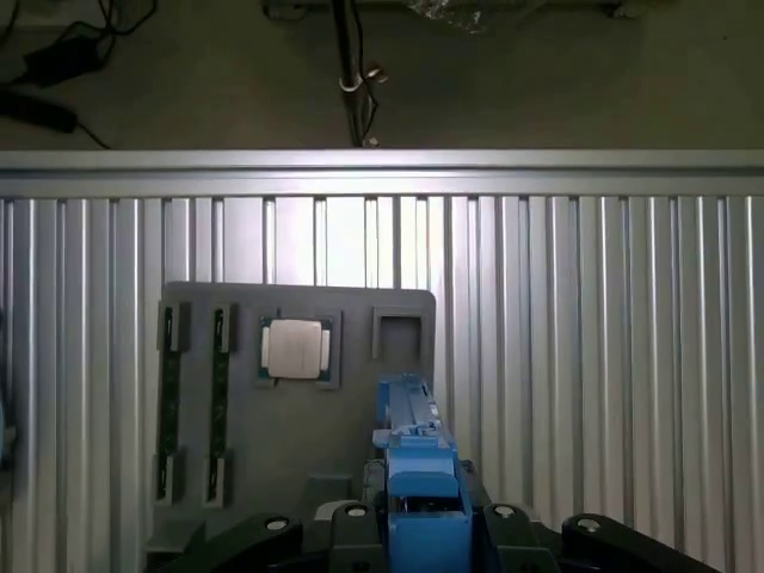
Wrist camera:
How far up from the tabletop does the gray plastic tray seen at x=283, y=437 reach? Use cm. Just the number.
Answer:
2.0
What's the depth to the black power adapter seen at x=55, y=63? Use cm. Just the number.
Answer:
117.0
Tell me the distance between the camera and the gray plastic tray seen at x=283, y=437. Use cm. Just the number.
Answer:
34.8
